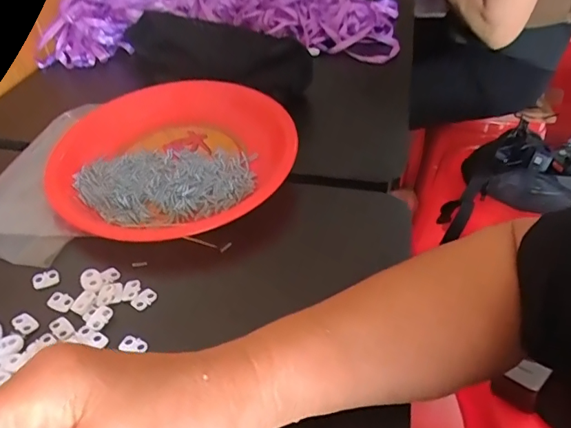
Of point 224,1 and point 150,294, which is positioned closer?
point 150,294

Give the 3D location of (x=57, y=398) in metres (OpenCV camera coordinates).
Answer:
(-0.085, 0.069, 0.183)

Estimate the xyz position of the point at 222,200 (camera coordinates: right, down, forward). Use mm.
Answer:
(-55, -12, 432)

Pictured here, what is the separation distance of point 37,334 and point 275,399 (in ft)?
0.693

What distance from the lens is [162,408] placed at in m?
0.191

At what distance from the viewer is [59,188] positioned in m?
0.436

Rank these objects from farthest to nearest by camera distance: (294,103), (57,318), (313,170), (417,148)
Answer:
(417,148)
(313,170)
(294,103)
(57,318)

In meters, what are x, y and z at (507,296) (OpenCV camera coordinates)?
(0.128, 0.047, 0.283)

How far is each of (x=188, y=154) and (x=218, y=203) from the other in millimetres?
77

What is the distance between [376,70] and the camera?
2.107ft

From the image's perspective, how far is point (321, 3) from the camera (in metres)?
0.724

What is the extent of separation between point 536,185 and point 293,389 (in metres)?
0.744

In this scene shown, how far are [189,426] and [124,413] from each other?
0.026m

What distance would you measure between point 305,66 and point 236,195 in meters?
0.206

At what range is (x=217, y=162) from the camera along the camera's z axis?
18.48 inches

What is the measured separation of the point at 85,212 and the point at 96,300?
3.62 inches

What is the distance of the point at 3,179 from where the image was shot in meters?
0.458

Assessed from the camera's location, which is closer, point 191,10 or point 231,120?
point 231,120

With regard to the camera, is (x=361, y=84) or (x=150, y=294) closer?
(x=150, y=294)

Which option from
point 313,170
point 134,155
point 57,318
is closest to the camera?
point 57,318

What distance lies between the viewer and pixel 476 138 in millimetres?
1142

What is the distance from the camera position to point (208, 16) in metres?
0.659

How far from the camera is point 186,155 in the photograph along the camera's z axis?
48.0 cm
